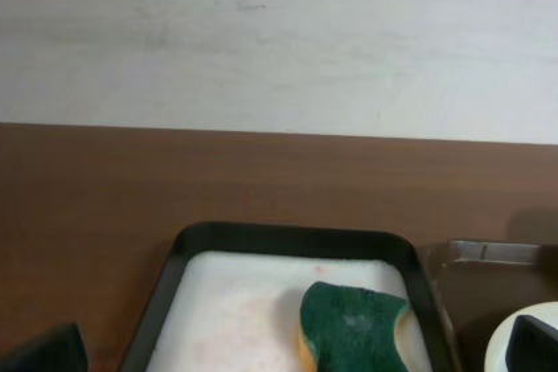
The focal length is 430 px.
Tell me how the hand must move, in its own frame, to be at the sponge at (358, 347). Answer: 1.5 inches right, then 5.2 inches down, then 4.9 inches forward
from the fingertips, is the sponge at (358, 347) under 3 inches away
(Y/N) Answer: N
